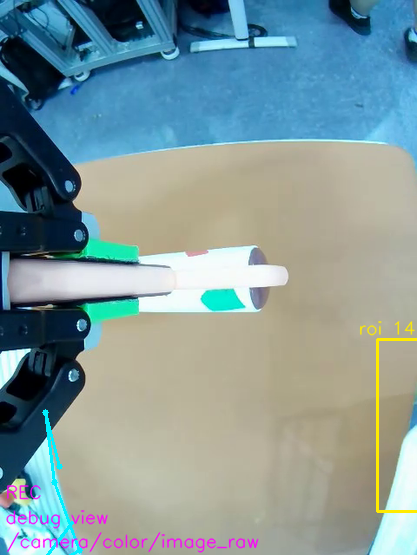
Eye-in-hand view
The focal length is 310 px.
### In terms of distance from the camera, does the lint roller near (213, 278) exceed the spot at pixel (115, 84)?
no

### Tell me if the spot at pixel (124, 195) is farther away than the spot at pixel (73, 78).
no

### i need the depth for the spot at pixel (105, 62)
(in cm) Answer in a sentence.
It's roughly 122.6 cm from the lens.

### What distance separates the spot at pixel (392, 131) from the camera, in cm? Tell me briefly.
Depth: 104.5 cm.

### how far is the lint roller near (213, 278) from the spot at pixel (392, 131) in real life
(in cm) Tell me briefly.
Straight line: 133.8 cm.

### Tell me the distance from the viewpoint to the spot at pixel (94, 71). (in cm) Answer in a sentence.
That's 129.8 cm.

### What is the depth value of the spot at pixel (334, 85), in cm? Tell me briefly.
108.8 cm or so.

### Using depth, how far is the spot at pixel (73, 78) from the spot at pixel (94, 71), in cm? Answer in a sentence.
I'd say 12.5 cm.

